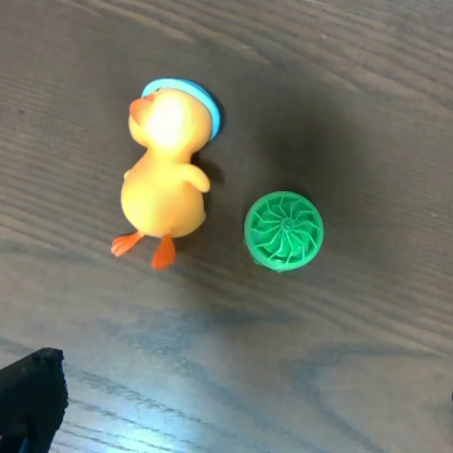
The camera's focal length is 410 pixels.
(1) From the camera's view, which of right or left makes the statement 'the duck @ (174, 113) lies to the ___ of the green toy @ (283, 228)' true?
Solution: Left
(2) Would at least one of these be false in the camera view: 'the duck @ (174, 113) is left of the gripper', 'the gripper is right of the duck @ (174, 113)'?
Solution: No
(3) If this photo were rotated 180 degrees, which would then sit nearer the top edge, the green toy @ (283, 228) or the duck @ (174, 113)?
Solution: The green toy
